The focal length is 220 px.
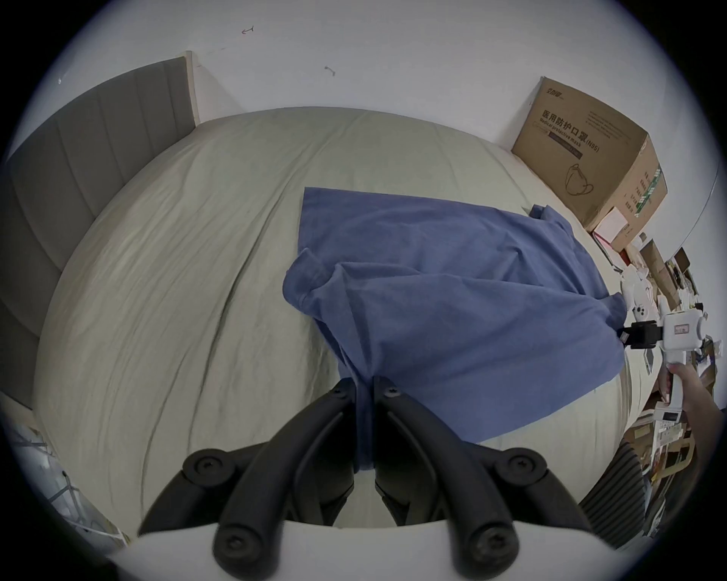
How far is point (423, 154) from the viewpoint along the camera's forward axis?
1.361 feet

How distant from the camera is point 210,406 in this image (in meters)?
0.122

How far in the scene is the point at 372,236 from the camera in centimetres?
22.7

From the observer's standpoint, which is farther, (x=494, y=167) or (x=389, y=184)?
(x=494, y=167)

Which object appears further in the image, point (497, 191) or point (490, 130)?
point (490, 130)

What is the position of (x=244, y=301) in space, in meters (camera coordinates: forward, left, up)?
(0.174, 0.107, -0.009)

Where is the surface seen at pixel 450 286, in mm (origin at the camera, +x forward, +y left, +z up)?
(185, -78, 4)

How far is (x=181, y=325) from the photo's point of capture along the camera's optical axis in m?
0.151

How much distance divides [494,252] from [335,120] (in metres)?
0.595

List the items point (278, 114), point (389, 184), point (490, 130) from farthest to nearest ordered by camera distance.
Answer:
1. point (490, 130)
2. point (278, 114)
3. point (389, 184)

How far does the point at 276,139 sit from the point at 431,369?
53.4cm

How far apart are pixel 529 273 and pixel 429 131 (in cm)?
61.7

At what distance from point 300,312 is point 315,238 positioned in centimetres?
8.6

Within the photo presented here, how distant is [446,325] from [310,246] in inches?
5.95

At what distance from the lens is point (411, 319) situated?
16.6 cm

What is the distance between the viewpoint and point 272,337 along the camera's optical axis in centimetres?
16.1

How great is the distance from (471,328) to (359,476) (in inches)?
5.74

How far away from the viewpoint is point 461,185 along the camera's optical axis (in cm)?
35.2

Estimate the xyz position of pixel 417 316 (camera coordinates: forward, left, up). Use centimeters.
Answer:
(16.8, -4.3, -2.0)

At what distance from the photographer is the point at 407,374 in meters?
0.149

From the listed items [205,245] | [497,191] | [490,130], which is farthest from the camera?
[490,130]

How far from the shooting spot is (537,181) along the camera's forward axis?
571 mm

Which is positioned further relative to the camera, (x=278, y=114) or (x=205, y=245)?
(x=278, y=114)
